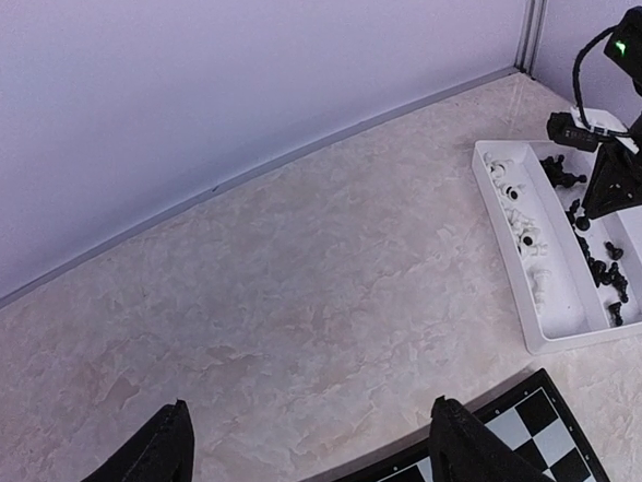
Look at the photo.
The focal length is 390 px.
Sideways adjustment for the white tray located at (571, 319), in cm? 26.7 right
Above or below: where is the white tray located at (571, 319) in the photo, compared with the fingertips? above
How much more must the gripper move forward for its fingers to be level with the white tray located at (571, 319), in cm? 18.2
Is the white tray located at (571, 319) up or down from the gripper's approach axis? down
